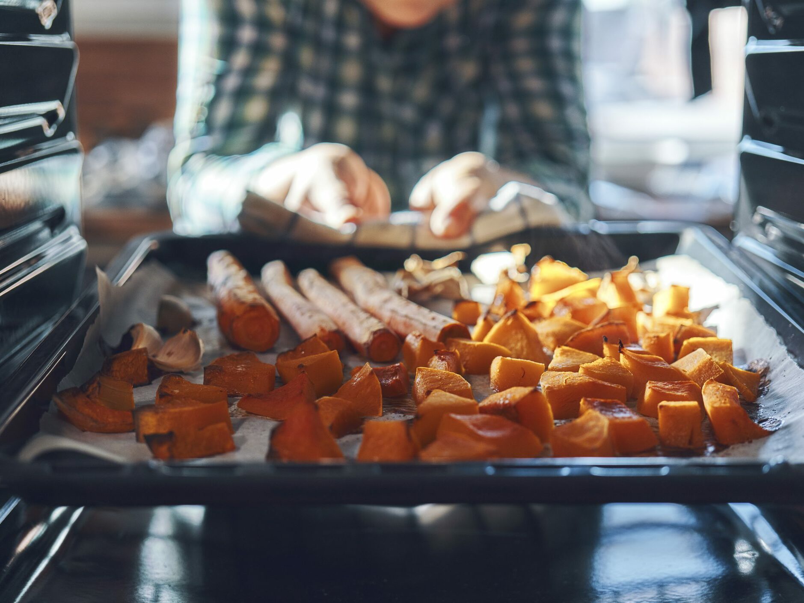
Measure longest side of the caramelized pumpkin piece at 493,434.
Approx. 0.052 m.

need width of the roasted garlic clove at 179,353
Approx. 0.024 m.

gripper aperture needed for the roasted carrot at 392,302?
Approx. 0.020 m.

